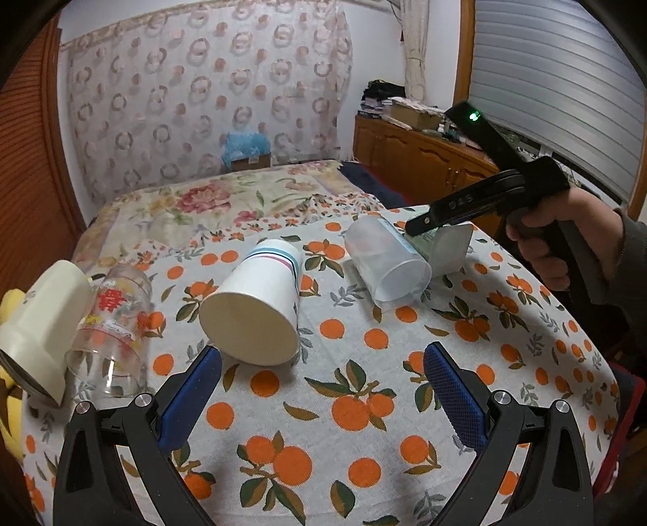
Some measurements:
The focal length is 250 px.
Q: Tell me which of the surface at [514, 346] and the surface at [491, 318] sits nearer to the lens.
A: the surface at [514, 346]
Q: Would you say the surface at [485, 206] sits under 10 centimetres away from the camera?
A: no
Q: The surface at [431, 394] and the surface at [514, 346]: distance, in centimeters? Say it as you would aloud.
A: twelve centimetres
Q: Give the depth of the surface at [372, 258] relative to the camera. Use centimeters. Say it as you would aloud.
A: twenty-one centimetres
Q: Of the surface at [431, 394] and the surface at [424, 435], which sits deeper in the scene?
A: the surface at [431, 394]
